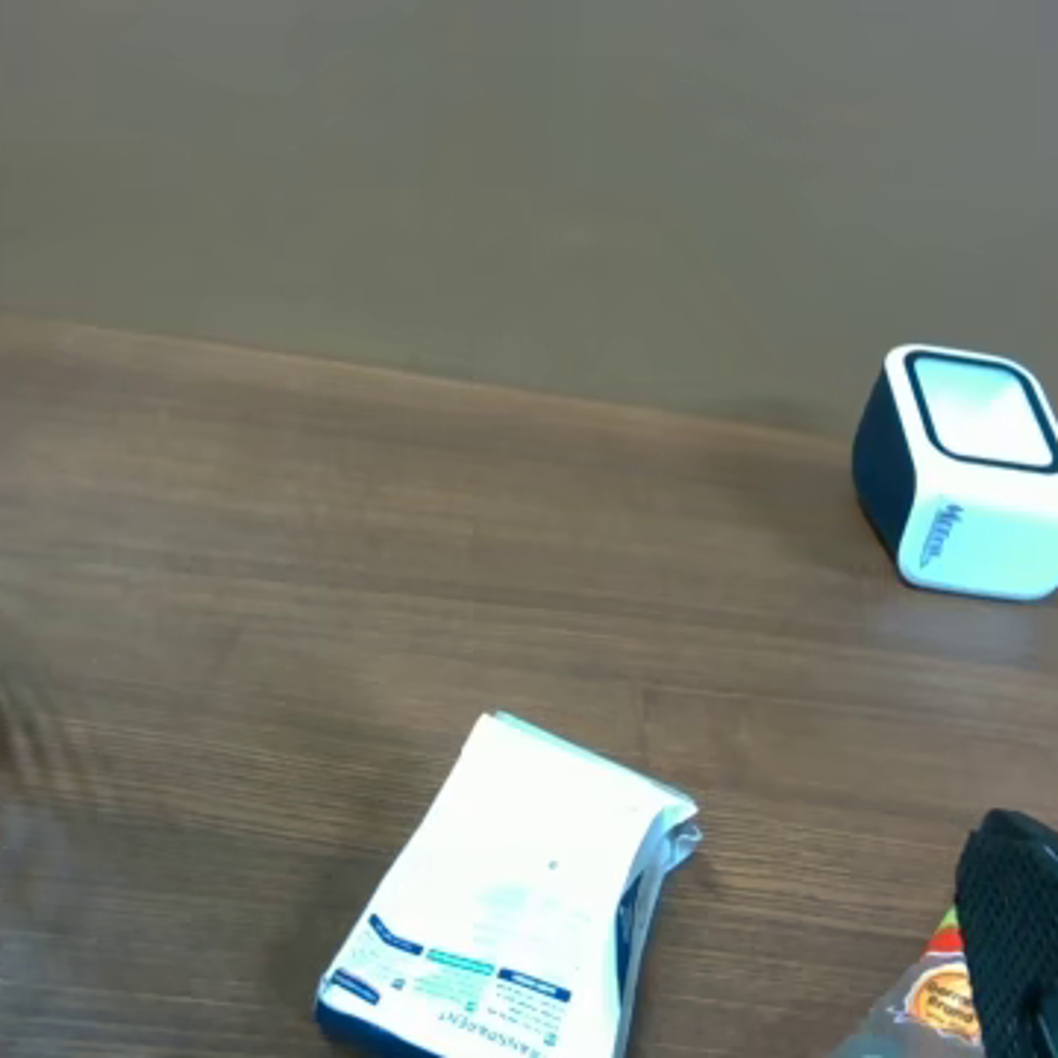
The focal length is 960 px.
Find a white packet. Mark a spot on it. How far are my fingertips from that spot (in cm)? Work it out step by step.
Where the fingertips would meet: at (466, 869), depth ~ 9.5 cm
White packet: at (489, 959), depth ~ 25.1 cm
Forward = object depth - fingertip depth = 25.1 - 9.5 = 15.6 cm
Right of the fingertips ~ 0.5 cm
Down from the fingertips ~ 7.9 cm
Distance = sqrt(forward**2 + right**2 + down**2) = sqrt(15.6**2 + 0.5**2 + 7.9**2) = 17.5 cm
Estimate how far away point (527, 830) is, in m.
0.285
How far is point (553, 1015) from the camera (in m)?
0.240
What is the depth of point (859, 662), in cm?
42.3
